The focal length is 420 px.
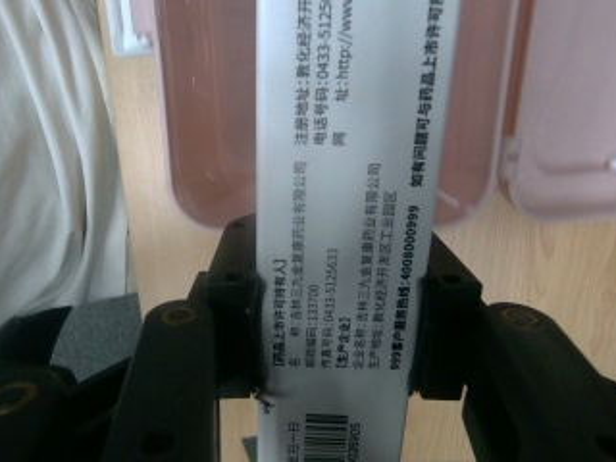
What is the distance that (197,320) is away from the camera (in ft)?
0.23

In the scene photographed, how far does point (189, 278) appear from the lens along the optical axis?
350 mm

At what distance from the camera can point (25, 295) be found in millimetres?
348

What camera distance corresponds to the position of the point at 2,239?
0.30 metres

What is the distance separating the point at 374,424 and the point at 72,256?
0.35 metres

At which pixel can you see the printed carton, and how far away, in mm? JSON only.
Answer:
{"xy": [345, 145], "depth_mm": 70}

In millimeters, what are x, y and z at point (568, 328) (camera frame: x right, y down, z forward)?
(228, 85, 380)

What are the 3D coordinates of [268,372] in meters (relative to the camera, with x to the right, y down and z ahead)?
(-0.008, 0.028, 0.083)

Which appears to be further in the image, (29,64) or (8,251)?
(8,251)

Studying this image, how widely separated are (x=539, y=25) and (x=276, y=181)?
0.29 meters

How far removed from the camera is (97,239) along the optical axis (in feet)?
1.21

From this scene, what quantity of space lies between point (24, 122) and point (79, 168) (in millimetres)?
51

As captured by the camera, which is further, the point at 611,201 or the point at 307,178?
the point at 611,201

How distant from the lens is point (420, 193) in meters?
0.07

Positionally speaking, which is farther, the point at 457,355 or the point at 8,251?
the point at 8,251

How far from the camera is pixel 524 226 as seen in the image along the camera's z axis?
34.5 centimetres

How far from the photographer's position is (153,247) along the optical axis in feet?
1.11
